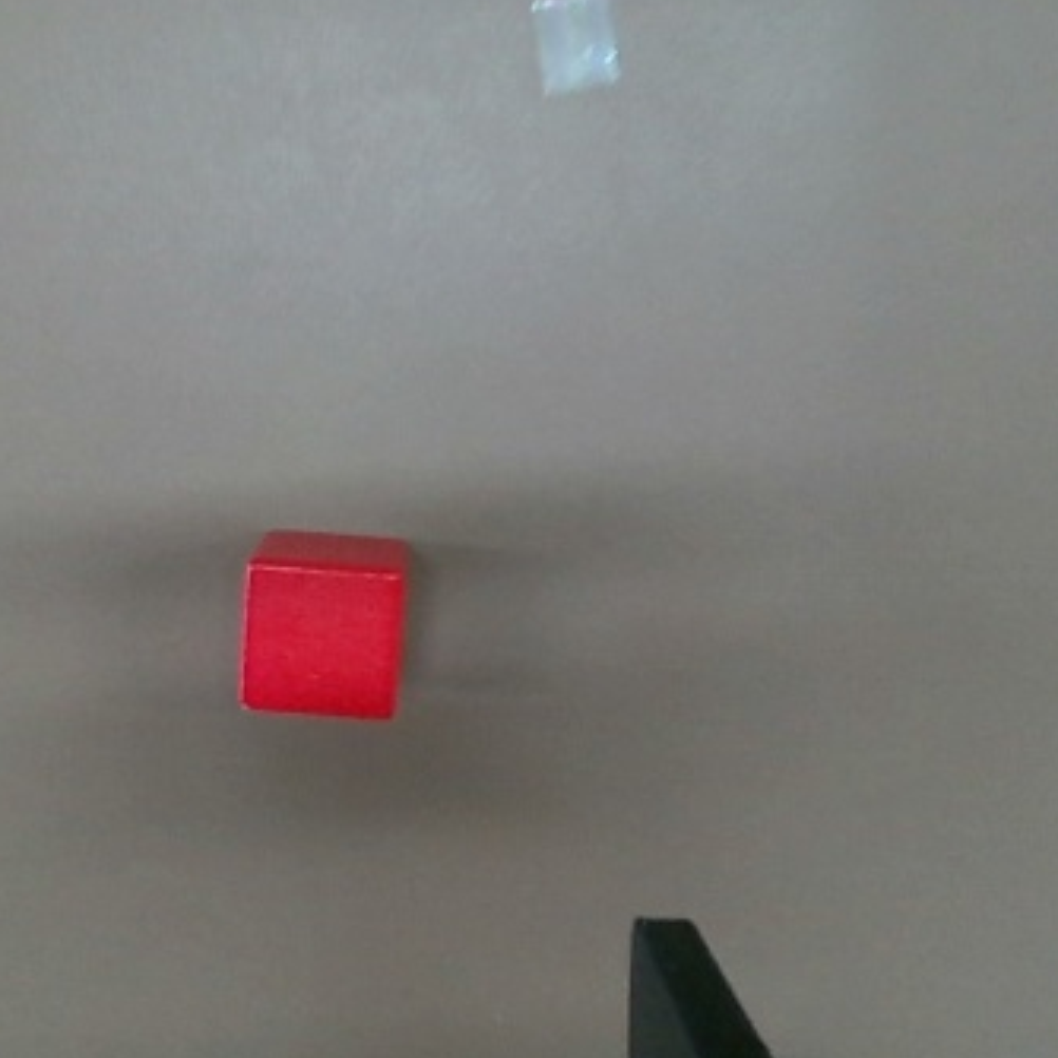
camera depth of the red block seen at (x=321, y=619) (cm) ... 37.3
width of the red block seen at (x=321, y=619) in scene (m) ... 0.047
